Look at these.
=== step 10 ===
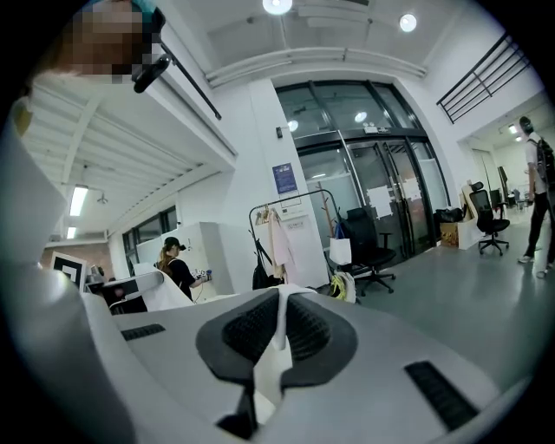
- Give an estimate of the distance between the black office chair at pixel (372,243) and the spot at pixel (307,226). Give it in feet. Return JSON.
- {"answer_ft": 4.1}
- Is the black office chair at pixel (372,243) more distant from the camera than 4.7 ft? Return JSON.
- {"answer": true}
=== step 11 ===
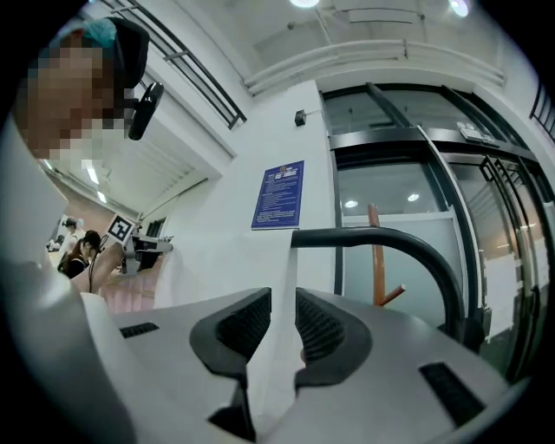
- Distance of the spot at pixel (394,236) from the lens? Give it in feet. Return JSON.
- {"answer_ft": 0.4}
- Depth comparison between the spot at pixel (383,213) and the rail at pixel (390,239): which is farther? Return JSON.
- {"answer": "spot at pixel (383,213)"}
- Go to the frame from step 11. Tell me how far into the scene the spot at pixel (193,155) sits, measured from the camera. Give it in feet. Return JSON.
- {"answer_ft": 3.4}
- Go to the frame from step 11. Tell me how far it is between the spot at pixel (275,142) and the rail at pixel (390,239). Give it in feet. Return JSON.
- {"answer_ft": 4.0}
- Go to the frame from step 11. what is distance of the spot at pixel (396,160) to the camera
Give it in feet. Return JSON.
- {"answer_ft": 3.0}
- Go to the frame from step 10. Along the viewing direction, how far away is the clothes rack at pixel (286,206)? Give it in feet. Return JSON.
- {"answer_ft": 6.4}
